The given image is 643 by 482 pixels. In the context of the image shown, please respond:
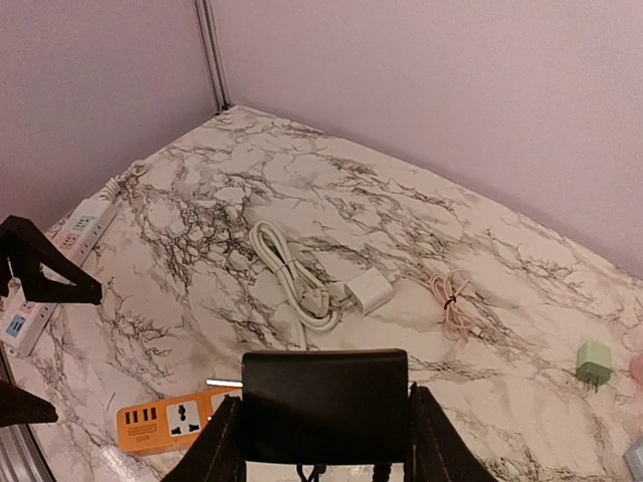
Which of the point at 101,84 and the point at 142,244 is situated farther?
the point at 101,84

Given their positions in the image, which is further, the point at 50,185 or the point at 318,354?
the point at 50,185

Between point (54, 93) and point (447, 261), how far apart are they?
75.3cm

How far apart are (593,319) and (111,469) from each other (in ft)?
2.019

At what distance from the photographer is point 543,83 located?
0.365 m

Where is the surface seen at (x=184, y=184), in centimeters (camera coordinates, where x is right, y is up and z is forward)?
(-23.3, 9.9, 59.5)

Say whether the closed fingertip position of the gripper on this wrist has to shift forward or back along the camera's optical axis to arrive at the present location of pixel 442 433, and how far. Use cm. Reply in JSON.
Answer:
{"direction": "back", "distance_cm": 2.4}

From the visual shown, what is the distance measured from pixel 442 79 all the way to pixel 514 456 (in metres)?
0.507

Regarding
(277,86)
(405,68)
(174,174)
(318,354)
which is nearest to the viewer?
(318,354)

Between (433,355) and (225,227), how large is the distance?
341 mm

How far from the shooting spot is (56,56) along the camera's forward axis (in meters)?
0.473

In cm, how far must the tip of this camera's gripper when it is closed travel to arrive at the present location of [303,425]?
0.6

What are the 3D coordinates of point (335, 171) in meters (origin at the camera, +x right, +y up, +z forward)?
(0.037, 0.116, 0.587)

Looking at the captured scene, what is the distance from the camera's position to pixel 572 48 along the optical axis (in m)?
0.307

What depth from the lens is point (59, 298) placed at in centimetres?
20.4

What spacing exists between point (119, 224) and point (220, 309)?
10.88 inches

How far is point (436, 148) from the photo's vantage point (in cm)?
55.1

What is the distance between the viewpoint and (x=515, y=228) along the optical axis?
0.469m

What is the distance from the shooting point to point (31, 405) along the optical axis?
0.120 metres

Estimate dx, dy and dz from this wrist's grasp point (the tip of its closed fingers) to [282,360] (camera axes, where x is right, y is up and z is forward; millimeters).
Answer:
(-10, 17, 2)

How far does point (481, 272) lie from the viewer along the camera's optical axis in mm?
423

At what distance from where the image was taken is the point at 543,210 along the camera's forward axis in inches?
18.60

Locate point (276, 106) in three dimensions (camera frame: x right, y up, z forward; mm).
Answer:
(-83, 300, 751)

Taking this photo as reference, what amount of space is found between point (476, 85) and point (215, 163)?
1.560ft

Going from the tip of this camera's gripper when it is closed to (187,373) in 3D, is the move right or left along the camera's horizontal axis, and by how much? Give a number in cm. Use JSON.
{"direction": "left", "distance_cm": 14.4}

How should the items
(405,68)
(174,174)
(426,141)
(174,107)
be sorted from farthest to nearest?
(174,107)
(174,174)
(426,141)
(405,68)

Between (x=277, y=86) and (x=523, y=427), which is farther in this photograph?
(x=277, y=86)
